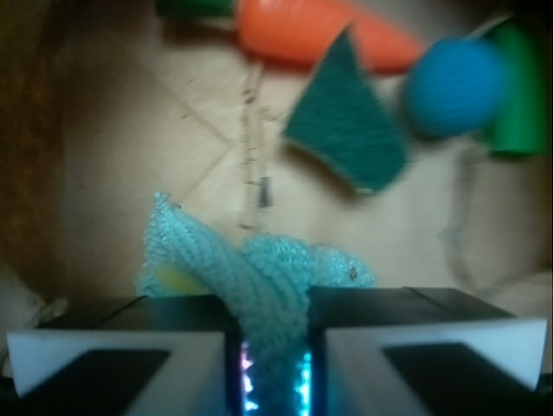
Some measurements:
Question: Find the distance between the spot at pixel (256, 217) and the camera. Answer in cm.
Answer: That's 13.5 centimeters.

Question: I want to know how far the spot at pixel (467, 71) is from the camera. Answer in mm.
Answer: It's roughly 106 millimeters from the lens.

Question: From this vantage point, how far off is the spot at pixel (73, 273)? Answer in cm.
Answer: Somewhere near 13.1 centimeters.

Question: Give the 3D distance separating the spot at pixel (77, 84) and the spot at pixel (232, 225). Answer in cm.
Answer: Roughly 10.0 centimeters.

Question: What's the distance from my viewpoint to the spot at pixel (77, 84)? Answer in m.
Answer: Its depth is about 0.129 meters.

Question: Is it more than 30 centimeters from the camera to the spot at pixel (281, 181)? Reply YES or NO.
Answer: NO

